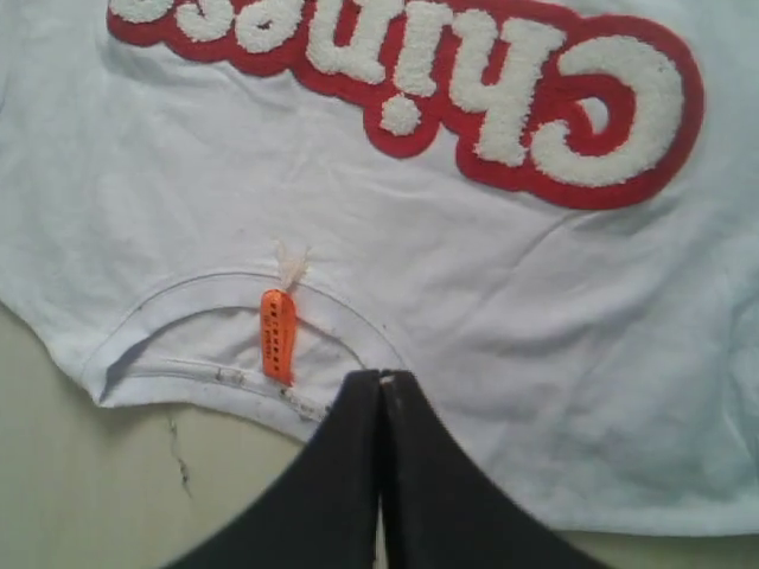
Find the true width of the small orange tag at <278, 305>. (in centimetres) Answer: Somewhere near 1.7 centimetres.
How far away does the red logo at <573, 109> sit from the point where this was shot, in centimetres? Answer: 26.9 centimetres from the camera.
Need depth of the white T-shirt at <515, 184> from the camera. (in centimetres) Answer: It's 27.7 centimetres away.
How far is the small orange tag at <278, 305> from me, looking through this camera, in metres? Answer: Looks like 0.297 metres.
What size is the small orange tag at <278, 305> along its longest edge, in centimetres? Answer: I'd say 4.9 centimetres.
